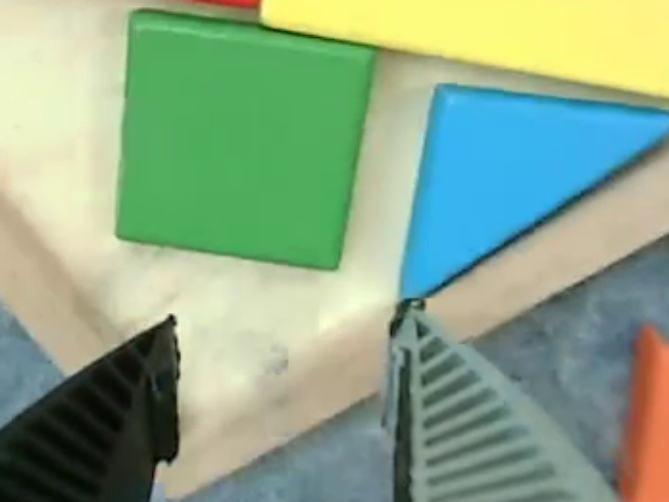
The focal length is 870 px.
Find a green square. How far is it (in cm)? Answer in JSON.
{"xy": [245, 137], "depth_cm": 12.9}
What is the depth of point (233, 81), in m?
0.126
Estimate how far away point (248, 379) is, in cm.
15.2
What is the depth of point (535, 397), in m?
0.152
